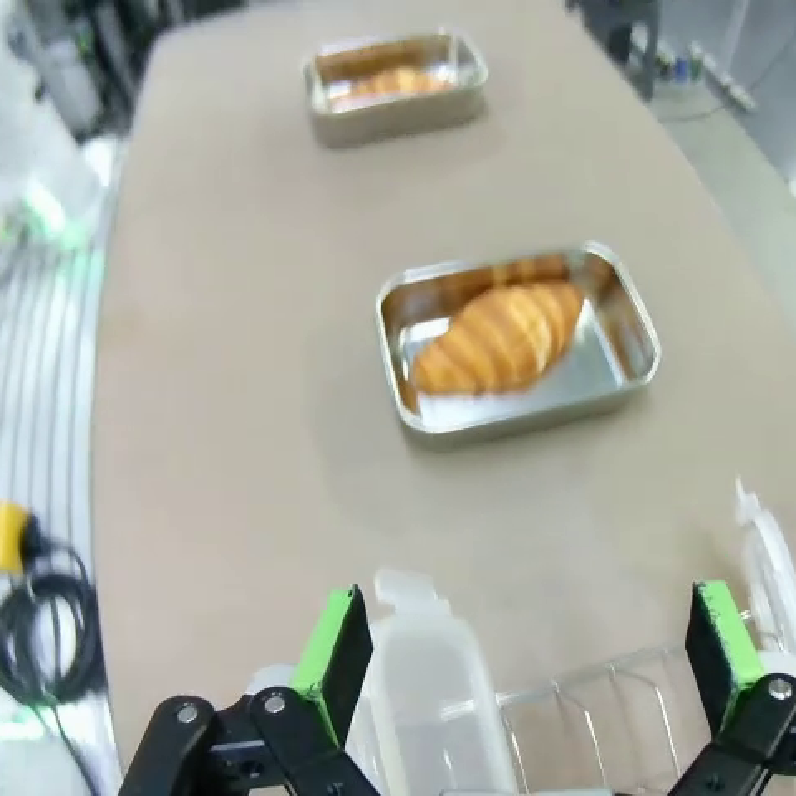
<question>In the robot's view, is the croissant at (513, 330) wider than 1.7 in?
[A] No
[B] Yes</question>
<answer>[B] Yes</answer>
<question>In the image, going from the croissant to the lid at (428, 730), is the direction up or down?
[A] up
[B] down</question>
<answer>[B] down</answer>
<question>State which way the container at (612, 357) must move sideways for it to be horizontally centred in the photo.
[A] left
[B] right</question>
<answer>[A] left</answer>
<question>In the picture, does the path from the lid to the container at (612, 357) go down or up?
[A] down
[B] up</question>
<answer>[B] up</answer>
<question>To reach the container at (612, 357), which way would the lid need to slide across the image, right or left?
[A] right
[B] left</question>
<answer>[A] right</answer>
